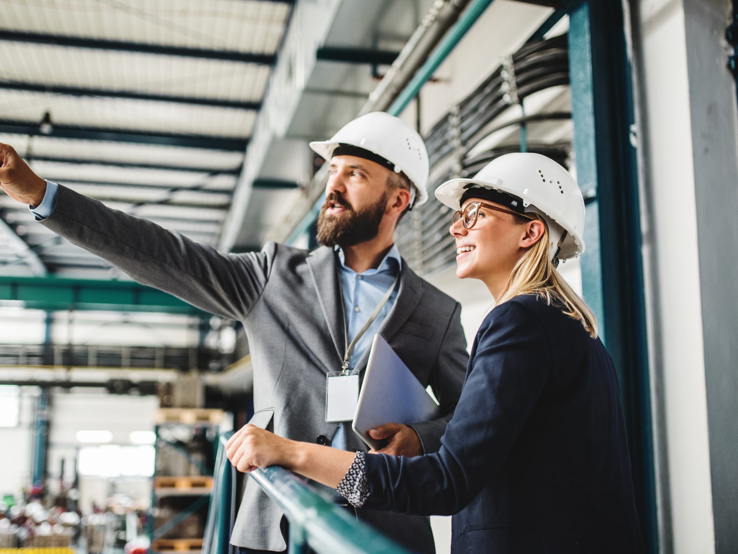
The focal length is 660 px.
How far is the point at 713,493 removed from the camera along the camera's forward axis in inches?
92.7

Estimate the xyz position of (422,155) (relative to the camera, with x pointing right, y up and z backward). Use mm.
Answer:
(219, 504, -2742)

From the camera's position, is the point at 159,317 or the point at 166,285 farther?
the point at 159,317

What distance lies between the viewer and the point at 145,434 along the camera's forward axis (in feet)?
82.2

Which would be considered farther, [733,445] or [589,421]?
[733,445]

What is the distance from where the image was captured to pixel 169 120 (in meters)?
10.7

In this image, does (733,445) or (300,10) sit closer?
(733,445)

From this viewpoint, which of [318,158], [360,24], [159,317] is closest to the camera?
[360,24]

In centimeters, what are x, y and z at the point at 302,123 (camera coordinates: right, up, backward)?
(-64, 146, -628)

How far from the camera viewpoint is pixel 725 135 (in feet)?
8.59

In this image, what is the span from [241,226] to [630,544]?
32.3 ft

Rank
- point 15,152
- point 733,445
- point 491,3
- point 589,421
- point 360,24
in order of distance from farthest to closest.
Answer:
point 360,24, point 491,3, point 733,445, point 15,152, point 589,421

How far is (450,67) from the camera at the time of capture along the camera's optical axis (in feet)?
16.9

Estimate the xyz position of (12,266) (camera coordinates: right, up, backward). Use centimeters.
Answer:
(-1101, 31, -1997)

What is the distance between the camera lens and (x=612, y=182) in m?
2.78

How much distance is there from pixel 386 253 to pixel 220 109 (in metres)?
8.45

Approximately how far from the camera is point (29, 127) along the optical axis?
10.9 m

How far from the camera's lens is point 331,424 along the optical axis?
6.94 ft

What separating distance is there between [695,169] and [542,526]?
1.69 m

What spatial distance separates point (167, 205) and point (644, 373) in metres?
13.4

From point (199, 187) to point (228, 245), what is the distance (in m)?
1.21

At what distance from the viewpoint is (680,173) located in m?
2.59

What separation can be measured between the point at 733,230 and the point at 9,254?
64.4 ft
